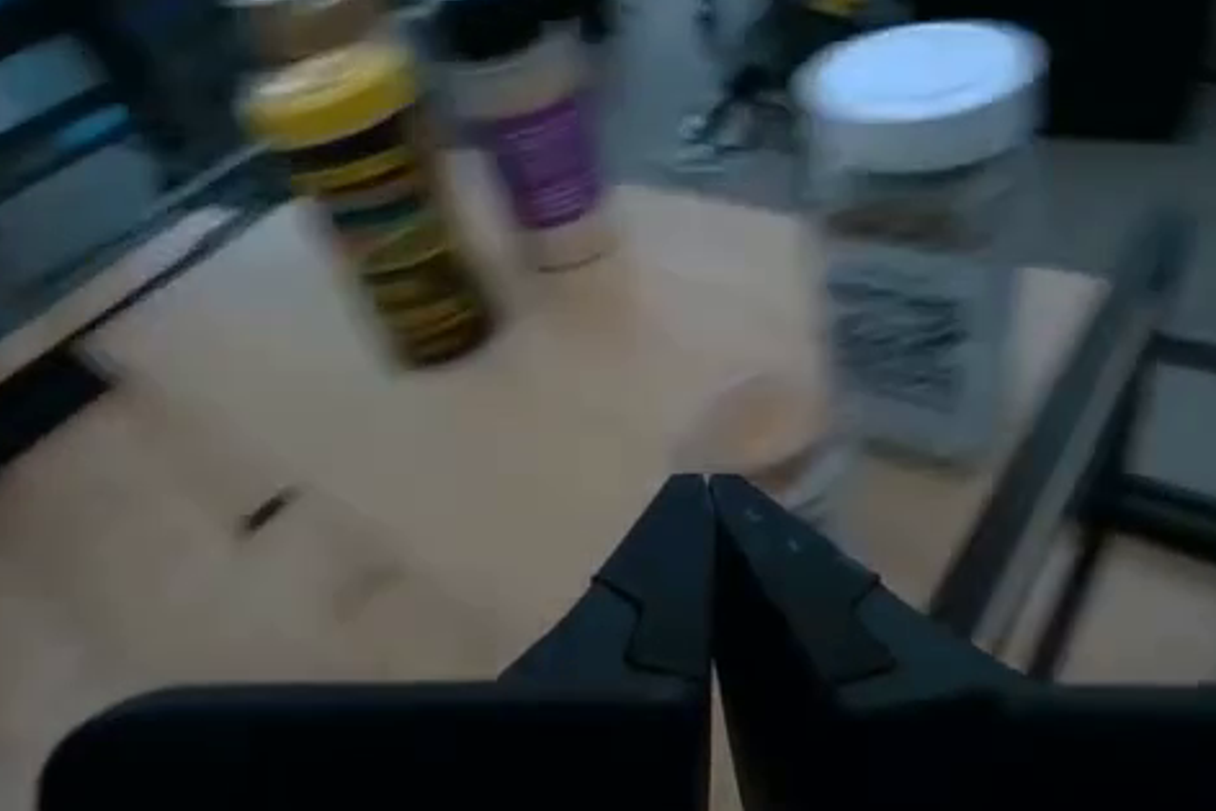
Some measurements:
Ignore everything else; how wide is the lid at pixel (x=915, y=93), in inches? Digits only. 1.7
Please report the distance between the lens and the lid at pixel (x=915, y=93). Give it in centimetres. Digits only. 16.8
